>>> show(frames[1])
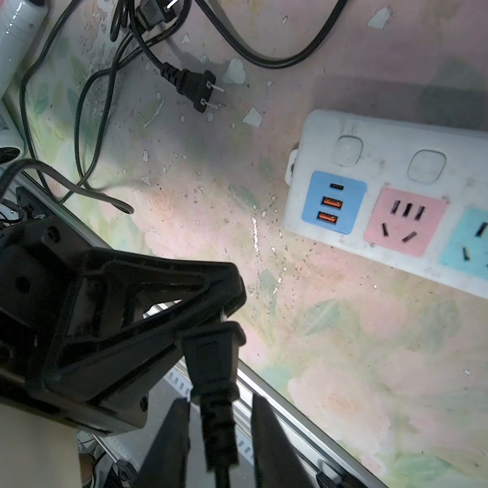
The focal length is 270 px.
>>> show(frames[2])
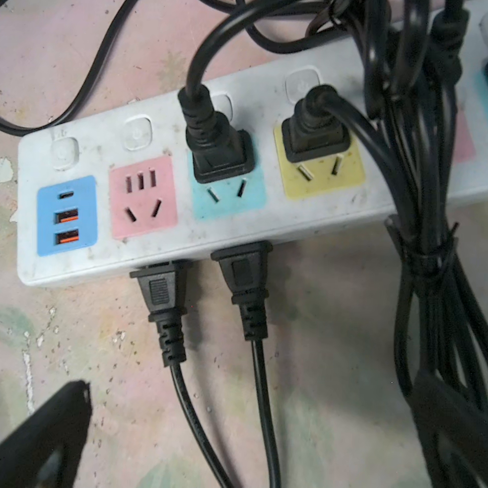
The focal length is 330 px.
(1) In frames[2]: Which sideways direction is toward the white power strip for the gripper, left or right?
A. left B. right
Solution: A
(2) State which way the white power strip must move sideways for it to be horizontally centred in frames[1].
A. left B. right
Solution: A
